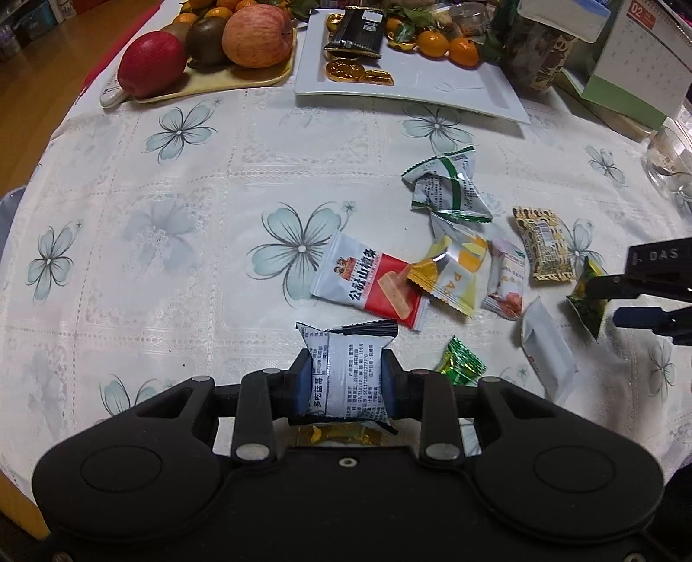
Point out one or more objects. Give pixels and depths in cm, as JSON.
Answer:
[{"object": "patterned tan packet", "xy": [546, 244], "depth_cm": 23.3}, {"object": "silver packet", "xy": [346, 368], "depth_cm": 13.7}, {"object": "flowered tablecloth", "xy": [208, 182], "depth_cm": 24.6}]

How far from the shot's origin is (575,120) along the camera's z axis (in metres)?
0.335

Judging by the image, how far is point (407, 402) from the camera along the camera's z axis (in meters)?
0.100

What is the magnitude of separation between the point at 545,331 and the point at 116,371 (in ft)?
1.053

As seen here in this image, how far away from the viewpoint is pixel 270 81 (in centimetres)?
28.4

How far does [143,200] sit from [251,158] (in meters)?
0.105

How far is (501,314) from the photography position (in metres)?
0.226

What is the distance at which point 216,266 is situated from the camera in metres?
0.223

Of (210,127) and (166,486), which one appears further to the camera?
(210,127)

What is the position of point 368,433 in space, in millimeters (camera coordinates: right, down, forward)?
(12, 93, 183)

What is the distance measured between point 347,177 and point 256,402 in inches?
8.41

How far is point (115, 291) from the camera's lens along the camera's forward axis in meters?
0.208

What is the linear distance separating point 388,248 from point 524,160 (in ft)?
0.635

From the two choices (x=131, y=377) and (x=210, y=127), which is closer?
(x=131, y=377)

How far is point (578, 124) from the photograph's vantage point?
13.11 inches

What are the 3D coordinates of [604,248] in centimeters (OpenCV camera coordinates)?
(27.2, -3.6, 26.4)

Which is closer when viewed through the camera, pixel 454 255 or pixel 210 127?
pixel 454 255

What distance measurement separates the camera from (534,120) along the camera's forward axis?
318 mm
